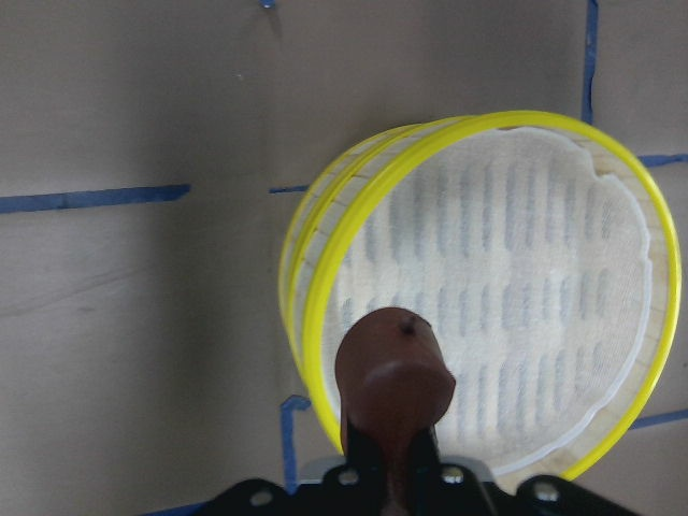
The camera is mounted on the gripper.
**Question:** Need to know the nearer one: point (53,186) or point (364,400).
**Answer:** point (364,400)

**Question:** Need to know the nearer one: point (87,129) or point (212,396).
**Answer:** point (87,129)

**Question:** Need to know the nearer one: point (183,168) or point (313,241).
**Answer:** point (313,241)

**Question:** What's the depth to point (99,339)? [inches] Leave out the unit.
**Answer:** 13.3

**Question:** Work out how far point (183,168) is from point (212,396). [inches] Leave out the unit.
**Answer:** 6.4

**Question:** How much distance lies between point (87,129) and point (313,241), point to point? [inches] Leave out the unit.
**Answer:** 6.5

